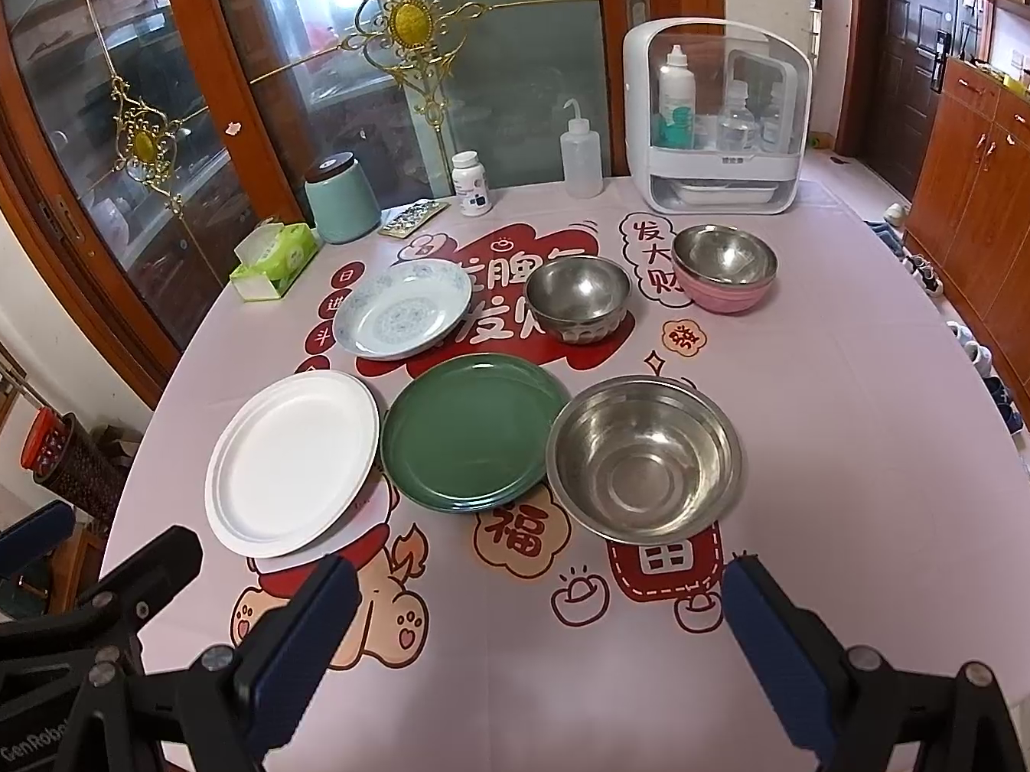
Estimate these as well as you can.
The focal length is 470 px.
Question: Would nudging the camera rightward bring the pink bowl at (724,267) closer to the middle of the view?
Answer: yes

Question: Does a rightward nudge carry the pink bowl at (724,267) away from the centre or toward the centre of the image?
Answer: away from the centre

